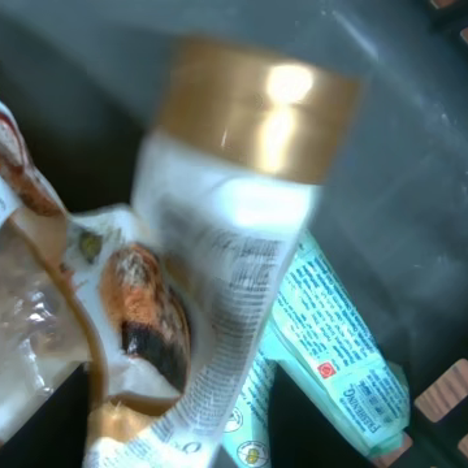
(1) does the gripper's pointing line pass within 0.04 metres of the teal packet at pixel <319, 342>
Solution: no
(2) From this vantage point, how far off is the teal packet at pixel <319, 342>?
Solution: around 0.153 metres
